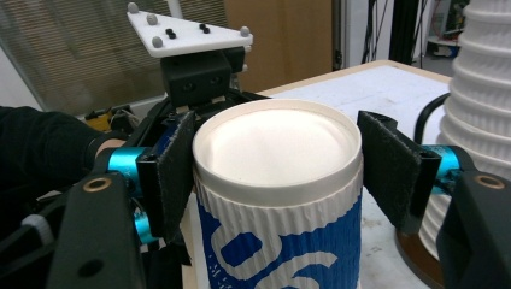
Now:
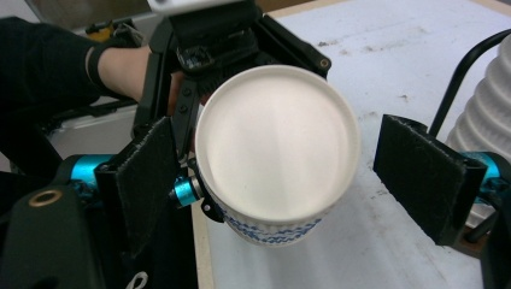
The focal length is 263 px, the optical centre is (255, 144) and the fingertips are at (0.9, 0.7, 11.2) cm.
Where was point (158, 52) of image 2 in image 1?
[150, 118]
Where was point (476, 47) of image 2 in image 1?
[427, 106]
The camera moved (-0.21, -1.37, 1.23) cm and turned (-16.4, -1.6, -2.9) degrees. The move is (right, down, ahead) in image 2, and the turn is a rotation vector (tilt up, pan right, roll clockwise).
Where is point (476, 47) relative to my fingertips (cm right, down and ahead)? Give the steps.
Match in image 1: (427, 106)
Lens distortion: small
Without the rotation = (427, 106) rotated by (16.4, 1.6, 2.9) degrees = (457, 32)
Shift in x = 457 − 476 = -19 px
Pixels from centre = 457 − 255 = 202 px
Depth = (focal length × move right − pixels from centre × move ahead) / shift = (263 × (-0.21) − 202 × 1.23) / (-19) = (-55.23 − 248.46) / (-19) = -303.69 / (-19) = 16.0 cm
Right of the camera = (x − centre x) × depth / focal length = (476 − 255) × 16.0 / 263 = 13.4 cm
Down from the camera = (y − centre y) × depth / focal length = (47 − 144) × 16.0 / 263 = -5.9 cm
Offset = (right, down, depth) − fingertips = (13.4, -5.9, 16.0) − (0.9, 0.7, 11.2) = (12.5, -6.6, 4.8) cm
Between the fingers? no
